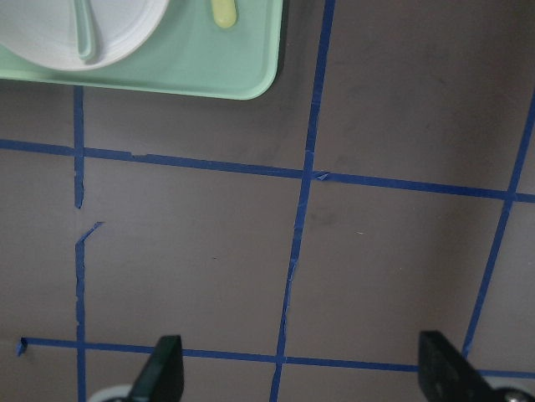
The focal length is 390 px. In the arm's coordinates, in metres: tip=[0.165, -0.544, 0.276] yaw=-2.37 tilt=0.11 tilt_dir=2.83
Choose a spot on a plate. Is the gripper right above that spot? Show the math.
Plate: pixel (38, 28)
Where the gripper would land: (268, 204)
Offset right in the picture ~ -0.220 m
Offset up in the picture ~ 0.184 m
Picture right, in the arm's axes = (cos(yaw), sin(yaw)) = (cos(-2.37), sin(-2.37)) = (-0.717, -0.697)
Picture up, in the arm's axes = (-sin(yaw), cos(yaw)) = (0.697, -0.717)
Move = offset right * picture right + offset up * picture up = -0.220 * (-0.717, -0.697) + 0.184 * (0.697, -0.717) = (0.286, 0.021) m
Goal = tip + move = (0.165, -0.544) + (0.286, 0.021) = (0.451, -0.523) m
Distance to move = sqrt(0.286**2 + 0.021**2) = 0.287 m
Lined up (within 0.02 m)? 0.287 >= 0.02, so no
